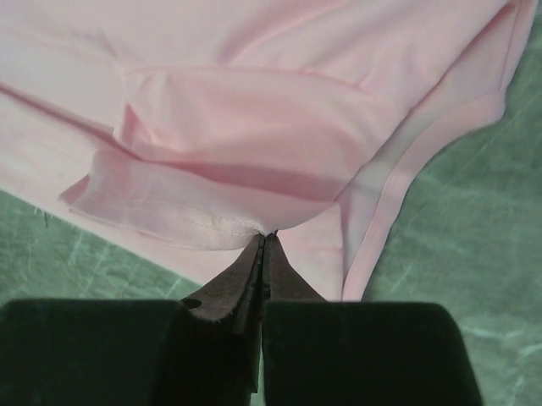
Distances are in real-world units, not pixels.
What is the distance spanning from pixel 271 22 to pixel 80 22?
0.444ft

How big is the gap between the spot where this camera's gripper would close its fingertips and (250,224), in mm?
48

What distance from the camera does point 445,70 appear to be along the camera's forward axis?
6.51 inches

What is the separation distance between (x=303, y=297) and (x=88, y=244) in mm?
312

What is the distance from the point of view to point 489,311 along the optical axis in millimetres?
215

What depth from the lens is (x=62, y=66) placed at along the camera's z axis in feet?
0.791

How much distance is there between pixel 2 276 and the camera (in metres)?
0.415

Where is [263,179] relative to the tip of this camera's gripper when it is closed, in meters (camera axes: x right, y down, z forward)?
(-0.004, -0.033, 0.071)

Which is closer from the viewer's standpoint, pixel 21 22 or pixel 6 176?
pixel 21 22

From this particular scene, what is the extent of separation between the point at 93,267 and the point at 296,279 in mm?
318

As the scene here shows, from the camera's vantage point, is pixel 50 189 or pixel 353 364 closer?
pixel 353 364

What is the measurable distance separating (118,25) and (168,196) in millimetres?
115

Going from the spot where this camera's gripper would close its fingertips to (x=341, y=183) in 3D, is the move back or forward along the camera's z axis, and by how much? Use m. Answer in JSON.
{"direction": "forward", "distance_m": 0.056}

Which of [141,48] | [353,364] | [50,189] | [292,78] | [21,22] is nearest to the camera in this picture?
[353,364]

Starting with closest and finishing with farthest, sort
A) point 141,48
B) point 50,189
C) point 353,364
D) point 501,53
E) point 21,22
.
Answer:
1. point 353,364
2. point 501,53
3. point 141,48
4. point 21,22
5. point 50,189

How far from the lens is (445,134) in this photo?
0.178 m

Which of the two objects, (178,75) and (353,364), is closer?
(353,364)

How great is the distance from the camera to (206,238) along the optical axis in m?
0.223

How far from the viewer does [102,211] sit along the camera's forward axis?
24.3 centimetres

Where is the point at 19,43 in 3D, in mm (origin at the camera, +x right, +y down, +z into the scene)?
(-192, -117, 245)

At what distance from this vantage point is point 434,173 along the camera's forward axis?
18.9 cm

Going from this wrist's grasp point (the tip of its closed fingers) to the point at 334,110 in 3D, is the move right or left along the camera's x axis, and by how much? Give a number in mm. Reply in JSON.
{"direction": "right", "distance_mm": 37}

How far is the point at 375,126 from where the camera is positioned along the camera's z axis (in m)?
0.183

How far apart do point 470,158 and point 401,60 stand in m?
0.065

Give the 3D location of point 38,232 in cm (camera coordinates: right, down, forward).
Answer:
(-25.1, 3.2, 34.6)

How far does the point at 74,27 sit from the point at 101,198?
11.8cm

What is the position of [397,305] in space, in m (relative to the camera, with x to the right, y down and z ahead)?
(0.012, 0.011, 0.034)
